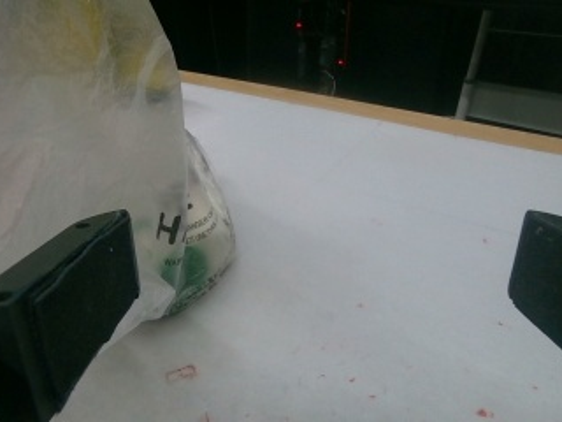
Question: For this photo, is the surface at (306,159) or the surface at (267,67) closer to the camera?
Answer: the surface at (306,159)

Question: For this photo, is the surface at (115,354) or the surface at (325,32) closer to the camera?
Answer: the surface at (115,354)

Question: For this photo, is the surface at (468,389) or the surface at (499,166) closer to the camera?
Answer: the surface at (468,389)

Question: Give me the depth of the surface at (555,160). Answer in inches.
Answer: approx. 13.0 inches

